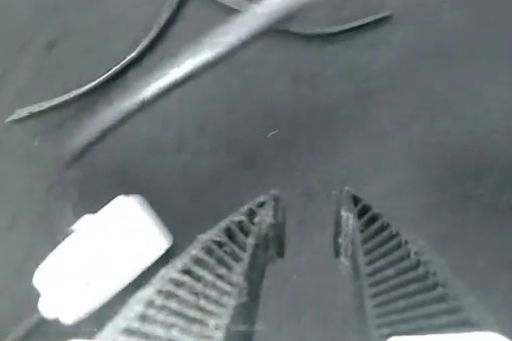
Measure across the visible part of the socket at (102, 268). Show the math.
Actual size ≈ 3.4 cm
Endpoints: (70, 230), (121, 290)
Size in the image = √((121 - 70)² + (290 - 230)²) = 79 px
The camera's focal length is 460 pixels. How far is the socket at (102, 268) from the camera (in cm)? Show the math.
Distance from the camera = focal length × actual size / size in the image = 460 × 3.4 / 79 = 19.8 cm
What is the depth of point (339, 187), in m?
0.207
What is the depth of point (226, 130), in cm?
21.3
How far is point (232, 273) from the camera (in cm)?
9.8
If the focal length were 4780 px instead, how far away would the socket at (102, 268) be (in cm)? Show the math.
Distance from the camera = focal length × actual size / size in the image = 4780 × 3.4 / 79 = 205.7 cm
